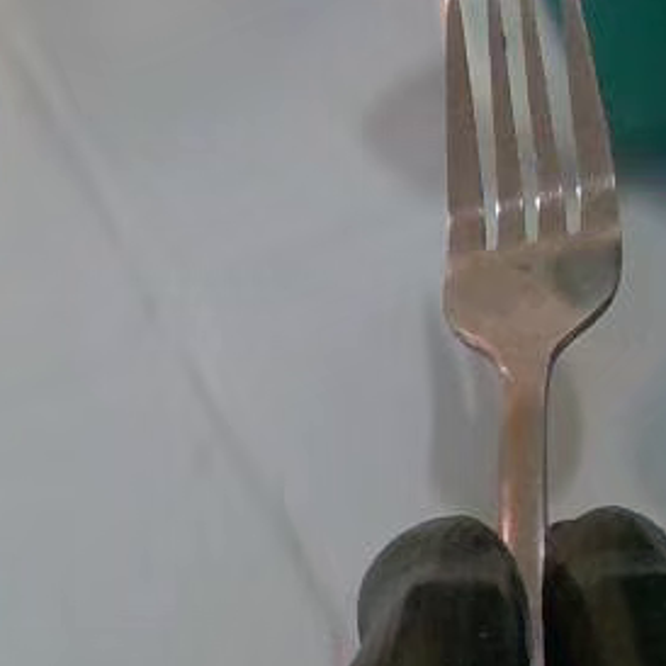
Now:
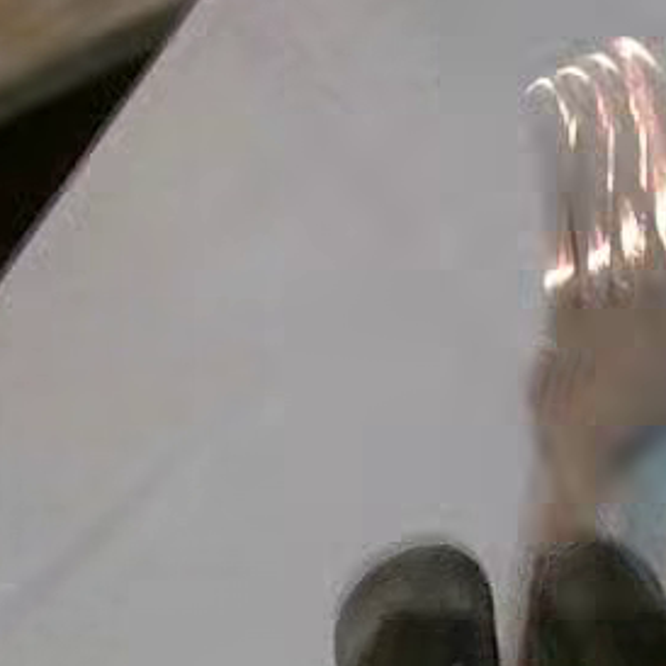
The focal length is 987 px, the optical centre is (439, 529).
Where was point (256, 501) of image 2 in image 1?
out of view
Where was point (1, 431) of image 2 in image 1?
out of view
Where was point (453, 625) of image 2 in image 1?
on the gripper
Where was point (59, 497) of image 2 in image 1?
out of view
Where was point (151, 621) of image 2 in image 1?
out of view
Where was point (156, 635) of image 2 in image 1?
out of view
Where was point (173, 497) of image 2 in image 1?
out of view
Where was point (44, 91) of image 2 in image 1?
out of view
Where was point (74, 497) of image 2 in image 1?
out of view
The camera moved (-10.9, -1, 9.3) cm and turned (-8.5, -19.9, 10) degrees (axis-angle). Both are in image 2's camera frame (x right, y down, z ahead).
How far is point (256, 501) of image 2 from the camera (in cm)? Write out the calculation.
In image 1: out of view, so can't triangulate
Depth by eye ≈ 15.6 cm
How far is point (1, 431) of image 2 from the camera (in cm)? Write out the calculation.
In image 1: out of view, so can't triangulate
Depth by eye ≈ 22.3 cm
